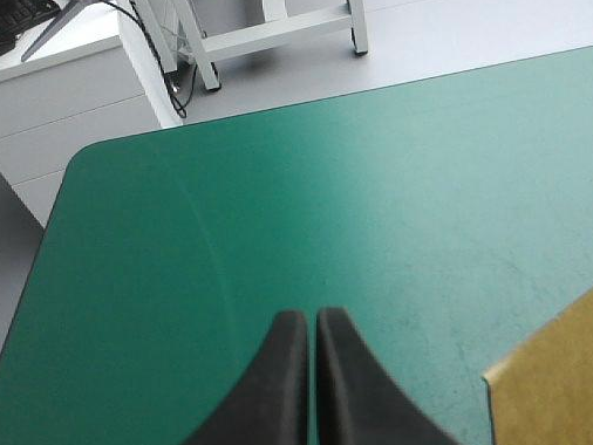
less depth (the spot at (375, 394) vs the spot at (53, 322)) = The spot at (375, 394).
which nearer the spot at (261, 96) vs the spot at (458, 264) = The spot at (458, 264).
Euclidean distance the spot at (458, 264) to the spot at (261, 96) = 1687 mm.
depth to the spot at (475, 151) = 521 mm.
